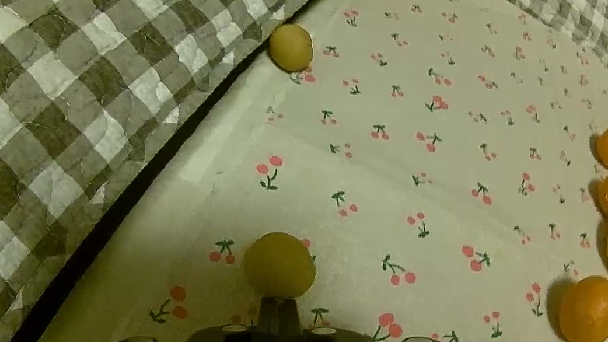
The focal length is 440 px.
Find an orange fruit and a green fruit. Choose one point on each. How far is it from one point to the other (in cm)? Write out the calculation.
Orange fruit: at (591, 304), depth: about 16.9 cm
Green fruit: at (277, 262), depth: about 16.5 cm
Difference in the image plane: about 15.7 cm
Depth difference = 16.9 - 16.5 = 0.4 cm
Total distance = sqrt(difference in the image plane^2 + depth difference^2) = sqrt(15.7^2 + 0.4^2) = 15.7 cm
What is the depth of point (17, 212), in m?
0.14
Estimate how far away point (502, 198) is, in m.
0.23
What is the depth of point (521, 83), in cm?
29.7
